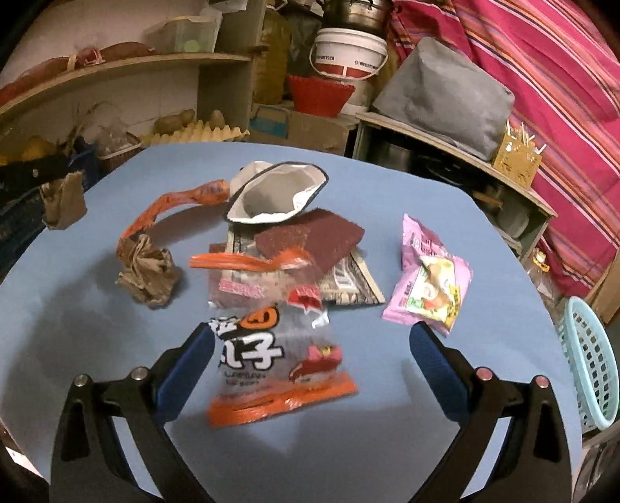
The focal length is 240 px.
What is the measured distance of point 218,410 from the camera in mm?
107

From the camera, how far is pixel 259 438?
0.10m

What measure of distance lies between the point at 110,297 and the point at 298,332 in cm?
17.0

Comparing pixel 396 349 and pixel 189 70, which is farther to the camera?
pixel 189 70

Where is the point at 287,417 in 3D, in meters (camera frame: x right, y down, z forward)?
(-0.013, 0.095, 0.114)

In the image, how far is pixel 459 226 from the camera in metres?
0.32

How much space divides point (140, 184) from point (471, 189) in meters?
0.93

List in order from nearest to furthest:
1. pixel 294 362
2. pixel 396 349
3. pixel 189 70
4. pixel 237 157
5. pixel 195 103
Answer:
1. pixel 294 362
2. pixel 396 349
3. pixel 237 157
4. pixel 189 70
5. pixel 195 103

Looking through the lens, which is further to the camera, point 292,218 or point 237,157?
point 237,157

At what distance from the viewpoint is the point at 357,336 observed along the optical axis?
0.16 meters

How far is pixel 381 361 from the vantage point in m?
0.15

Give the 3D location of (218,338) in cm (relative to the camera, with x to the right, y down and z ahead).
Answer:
(-4.0, 3.8, 9.6)

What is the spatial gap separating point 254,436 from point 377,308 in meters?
0.13

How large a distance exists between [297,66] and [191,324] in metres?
1.06

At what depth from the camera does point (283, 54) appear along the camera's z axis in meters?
0.69

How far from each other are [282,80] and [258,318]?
3.180 ft

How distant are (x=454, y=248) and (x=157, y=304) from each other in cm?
32.3

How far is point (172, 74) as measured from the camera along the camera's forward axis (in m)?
0.55

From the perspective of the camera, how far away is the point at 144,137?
22.74 inches

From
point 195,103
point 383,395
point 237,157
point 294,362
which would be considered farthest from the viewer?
point 195,103

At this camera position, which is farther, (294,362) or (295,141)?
(295,141)

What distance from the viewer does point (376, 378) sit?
0.14 metres

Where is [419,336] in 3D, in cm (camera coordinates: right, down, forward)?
(4.9, 3.8, 9.6)
